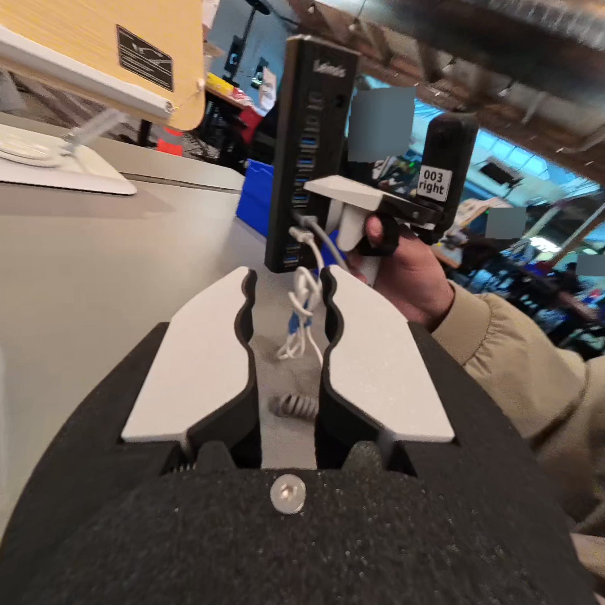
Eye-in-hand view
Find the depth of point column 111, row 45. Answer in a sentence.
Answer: It's roughly 28.9 cm from the lens.
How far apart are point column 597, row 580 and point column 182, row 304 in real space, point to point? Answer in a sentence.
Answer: I'd say 39.5 cm.
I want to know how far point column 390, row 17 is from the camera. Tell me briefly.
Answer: Close to 363.1 cm.
